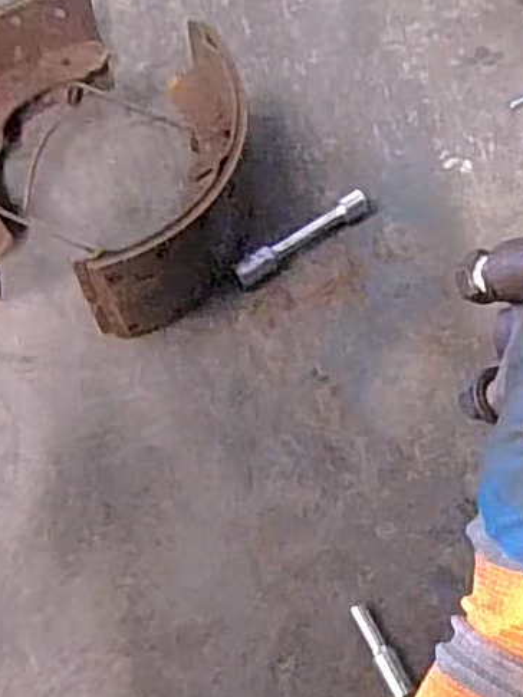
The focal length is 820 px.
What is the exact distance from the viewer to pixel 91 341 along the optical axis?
76.3 cm

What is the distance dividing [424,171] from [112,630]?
0.53 m

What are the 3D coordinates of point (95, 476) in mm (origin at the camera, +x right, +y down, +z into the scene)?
(-142, 111, 705)

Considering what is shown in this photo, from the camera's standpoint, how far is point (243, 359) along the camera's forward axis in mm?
749

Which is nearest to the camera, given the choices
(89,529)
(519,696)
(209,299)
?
(519,696)

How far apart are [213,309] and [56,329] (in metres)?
0.14

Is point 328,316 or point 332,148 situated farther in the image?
point 332,148

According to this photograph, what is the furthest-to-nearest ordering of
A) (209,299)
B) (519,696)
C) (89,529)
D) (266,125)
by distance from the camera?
(266,125), (209,299), (89,529), (519,696)

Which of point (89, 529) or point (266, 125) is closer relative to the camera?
point (89, 529)

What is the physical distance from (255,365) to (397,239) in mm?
197

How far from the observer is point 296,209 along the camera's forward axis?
2.676 ft

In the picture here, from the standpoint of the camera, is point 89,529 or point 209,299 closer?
point 89,529

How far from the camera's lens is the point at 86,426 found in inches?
28.64

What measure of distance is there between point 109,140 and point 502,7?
0.45 meters

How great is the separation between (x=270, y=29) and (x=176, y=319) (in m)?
0.38

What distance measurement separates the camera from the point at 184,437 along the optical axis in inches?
28.38

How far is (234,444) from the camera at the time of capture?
716mm

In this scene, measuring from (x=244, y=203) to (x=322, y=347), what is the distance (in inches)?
6.32

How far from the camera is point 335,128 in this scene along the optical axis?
2.840 feet

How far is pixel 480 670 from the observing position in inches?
9.31

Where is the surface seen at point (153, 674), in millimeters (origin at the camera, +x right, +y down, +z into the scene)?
(-87, 261, 638)

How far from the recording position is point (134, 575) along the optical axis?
2.207 ft

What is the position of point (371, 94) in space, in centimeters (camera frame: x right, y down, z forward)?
(11.6, -26.3, 88.8)
